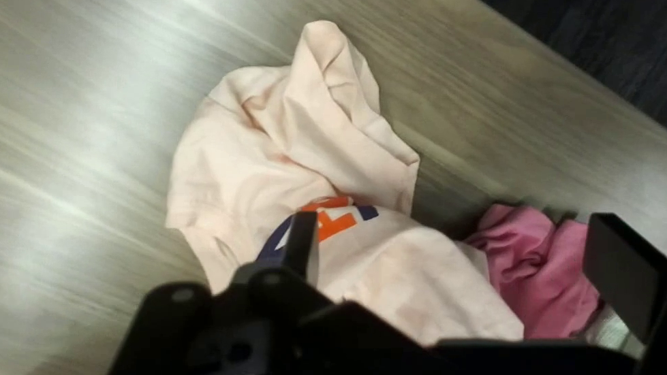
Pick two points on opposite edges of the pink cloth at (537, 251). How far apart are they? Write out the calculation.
Real size ≈ 11.2 cm
Opposite edges: (509, 205), (584, 329)
Apparent size = √((584 - 509)² + (329 - 205)²) = 145 px
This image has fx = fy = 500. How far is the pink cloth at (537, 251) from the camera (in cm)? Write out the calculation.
Distance from the camera = focal length × real size / apparent size = 500 × 11.2 / 145 = 38.6 cm
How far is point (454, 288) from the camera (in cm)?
33.1
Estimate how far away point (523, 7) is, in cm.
112.2
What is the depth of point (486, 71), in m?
0.379
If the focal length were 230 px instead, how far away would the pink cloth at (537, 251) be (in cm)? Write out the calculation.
Distance from the camera = focal length × real size / apparent size = 230 × 11.2 / 145 = 17.8 cm
